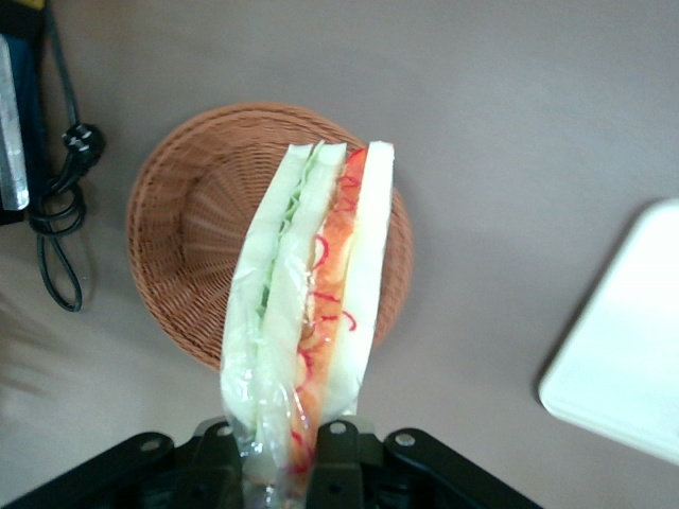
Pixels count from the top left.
basket visible: 1.
the spot at 7,169 observed depth: 0.372m.
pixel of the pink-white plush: Not in frame.
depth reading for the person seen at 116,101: Not in this picture.
the sandwich depth estimate: 0.130m.
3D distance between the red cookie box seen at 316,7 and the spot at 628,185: Not in the image.
